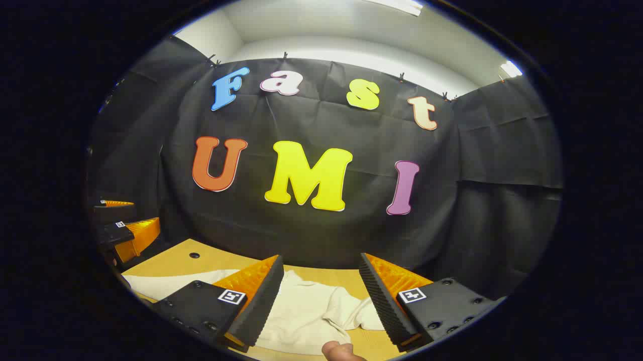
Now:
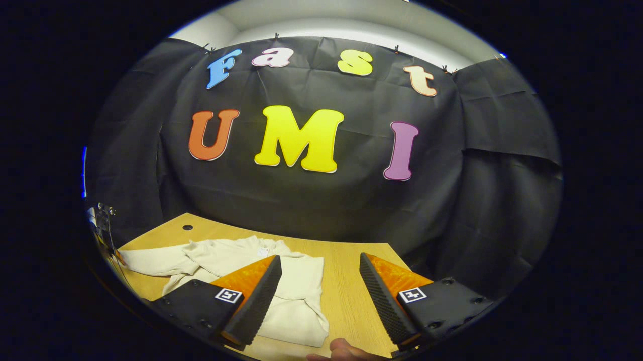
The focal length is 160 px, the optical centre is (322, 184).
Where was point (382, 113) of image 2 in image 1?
[387, 150]
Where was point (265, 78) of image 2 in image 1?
[275, 107]
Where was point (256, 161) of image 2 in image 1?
[266, 198]
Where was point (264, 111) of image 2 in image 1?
[274, 146]
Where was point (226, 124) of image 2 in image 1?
[233, 154]
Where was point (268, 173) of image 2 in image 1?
[278, 209]
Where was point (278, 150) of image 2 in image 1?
[289, 188]
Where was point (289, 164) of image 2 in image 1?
[300, 202]
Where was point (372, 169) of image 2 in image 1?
[377, 206]
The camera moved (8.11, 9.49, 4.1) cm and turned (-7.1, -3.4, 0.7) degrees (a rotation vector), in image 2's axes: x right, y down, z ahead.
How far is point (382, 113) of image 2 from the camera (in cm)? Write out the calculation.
Same point in image 1: (387, 150)
Lens distortion: too large to triangulate
Depth ~ 62.8 cm
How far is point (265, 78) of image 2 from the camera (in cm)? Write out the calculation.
Same point in image 1: (275, 107)
Lens distortion: too large to triangulate
Depth ~ 59.3 cm
